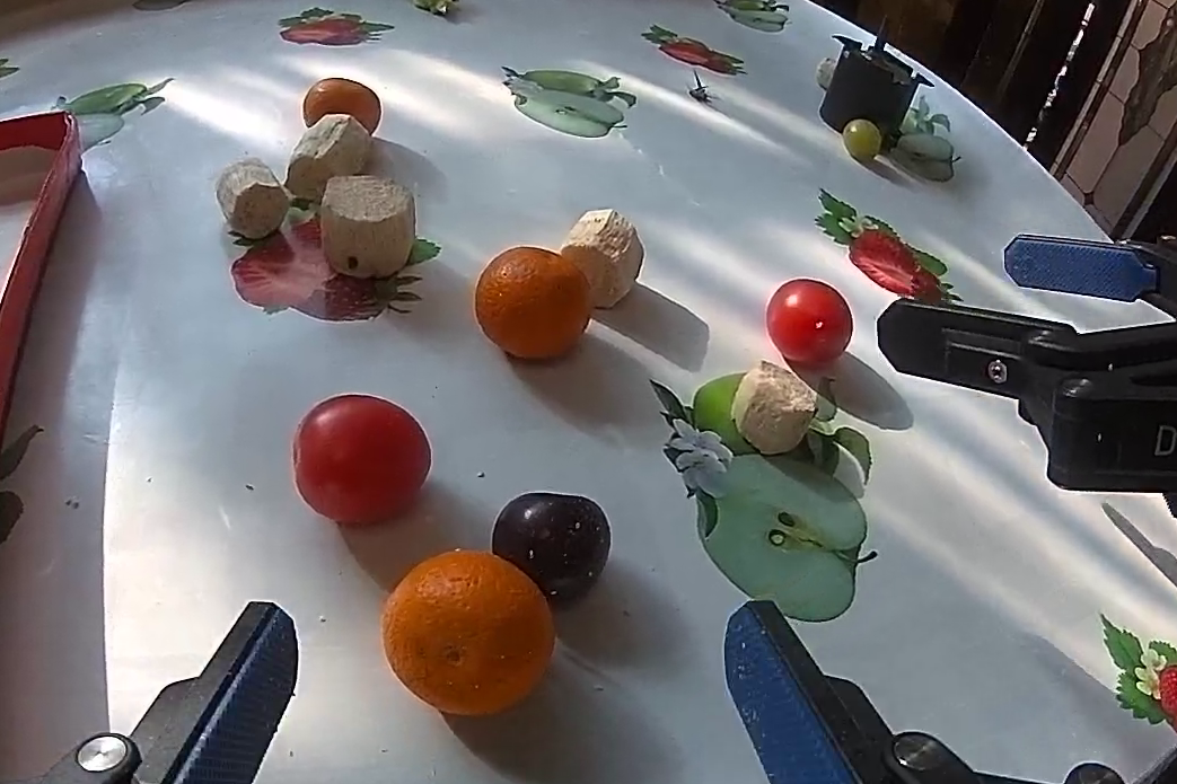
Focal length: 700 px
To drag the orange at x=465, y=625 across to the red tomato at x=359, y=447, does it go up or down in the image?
Up

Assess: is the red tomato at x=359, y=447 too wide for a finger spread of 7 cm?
No

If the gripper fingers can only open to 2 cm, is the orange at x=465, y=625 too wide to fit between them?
Yes

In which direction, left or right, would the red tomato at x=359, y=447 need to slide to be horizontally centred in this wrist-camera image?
Right

